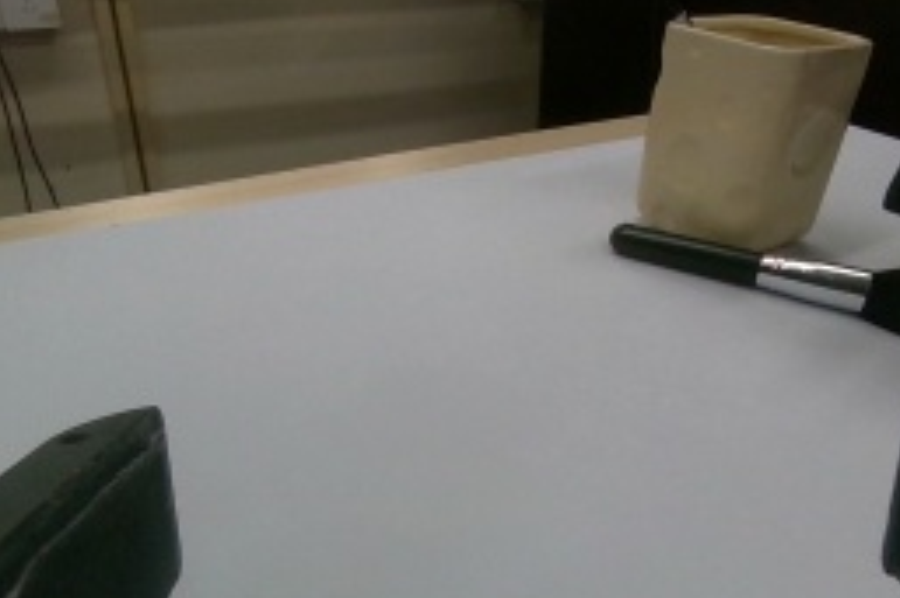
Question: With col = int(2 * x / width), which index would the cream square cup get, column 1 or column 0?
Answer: column 1

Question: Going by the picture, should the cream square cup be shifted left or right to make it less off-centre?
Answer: left

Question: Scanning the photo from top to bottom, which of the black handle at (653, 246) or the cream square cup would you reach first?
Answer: the cream square cup

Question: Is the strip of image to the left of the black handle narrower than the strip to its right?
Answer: no

